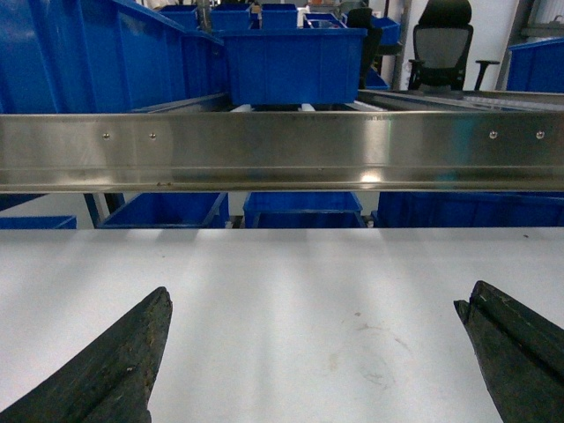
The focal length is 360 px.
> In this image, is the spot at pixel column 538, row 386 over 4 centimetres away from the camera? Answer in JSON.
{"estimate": true}
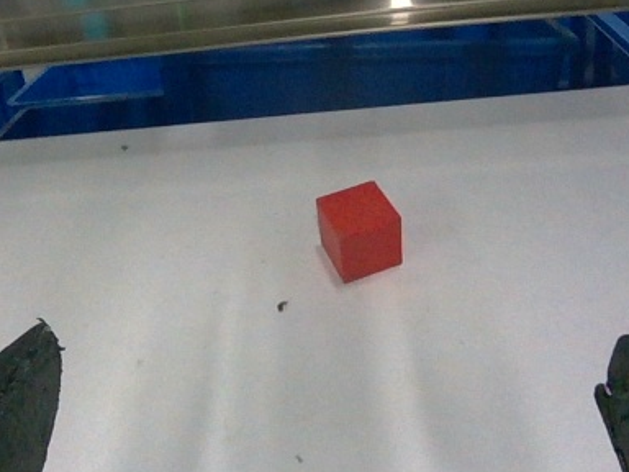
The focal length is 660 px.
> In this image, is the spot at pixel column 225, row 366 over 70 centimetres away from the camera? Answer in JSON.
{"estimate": false}
